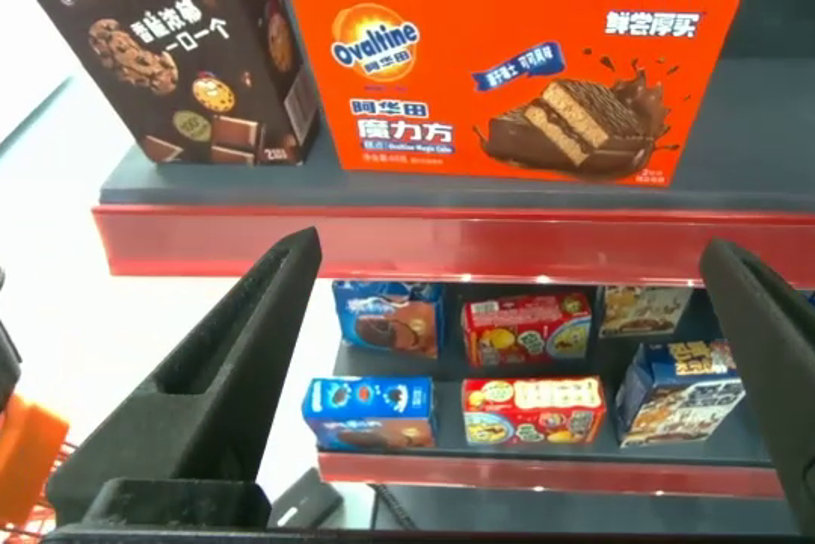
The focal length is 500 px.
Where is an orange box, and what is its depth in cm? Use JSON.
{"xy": [507, 91], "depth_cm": 20.1}
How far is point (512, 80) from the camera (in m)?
0.197
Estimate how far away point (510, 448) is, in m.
0.519
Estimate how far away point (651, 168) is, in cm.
21.7
